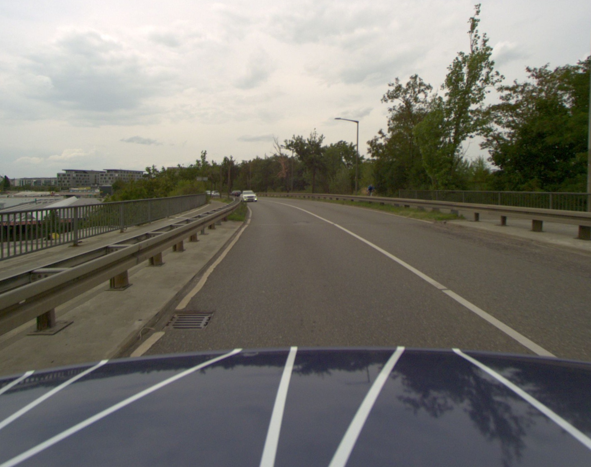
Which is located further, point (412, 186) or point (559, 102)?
point (412, 186)

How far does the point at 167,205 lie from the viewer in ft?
47.8

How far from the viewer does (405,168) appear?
93.3ft

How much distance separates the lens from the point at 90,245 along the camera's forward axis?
876cm

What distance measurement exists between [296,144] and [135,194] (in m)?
21.4

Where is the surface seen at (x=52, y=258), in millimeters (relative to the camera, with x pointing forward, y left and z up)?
(7241, 5459, -528)

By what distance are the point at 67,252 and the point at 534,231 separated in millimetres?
11976

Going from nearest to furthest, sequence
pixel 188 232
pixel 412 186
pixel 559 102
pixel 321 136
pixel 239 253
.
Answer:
pixel 188 232 < pixel 239 253 < pixel 559 102 < pixel 412 186 < pixel 321 136

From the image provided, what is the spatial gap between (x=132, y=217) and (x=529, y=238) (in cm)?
1190

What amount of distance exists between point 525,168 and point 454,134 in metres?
4.04

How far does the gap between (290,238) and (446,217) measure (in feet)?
21.5

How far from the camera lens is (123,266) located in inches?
163

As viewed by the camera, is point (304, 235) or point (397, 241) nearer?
point (397, 241)

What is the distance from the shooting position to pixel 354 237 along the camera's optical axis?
930cm

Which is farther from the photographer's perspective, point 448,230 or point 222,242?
point 448,230

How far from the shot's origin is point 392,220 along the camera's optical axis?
13694 mm

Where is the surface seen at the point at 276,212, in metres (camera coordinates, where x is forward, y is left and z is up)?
(21.00, 1.27, 1.45)

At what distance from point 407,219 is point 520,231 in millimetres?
4614

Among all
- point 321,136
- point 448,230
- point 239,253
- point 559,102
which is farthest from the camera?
point 321,136

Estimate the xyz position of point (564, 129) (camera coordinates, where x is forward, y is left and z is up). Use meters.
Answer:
(12.28, -10.82, 4.16)

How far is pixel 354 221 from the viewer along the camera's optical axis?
13.6m

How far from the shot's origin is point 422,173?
2218 centimetres

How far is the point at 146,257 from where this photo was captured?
498 centimetres
